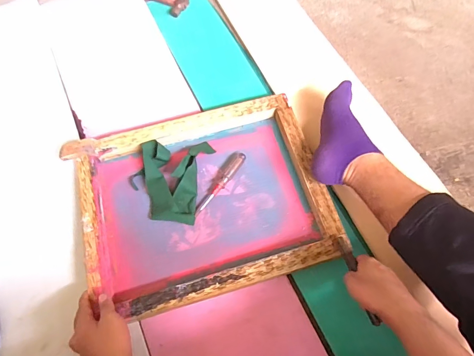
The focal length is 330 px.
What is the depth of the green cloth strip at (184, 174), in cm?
69.0
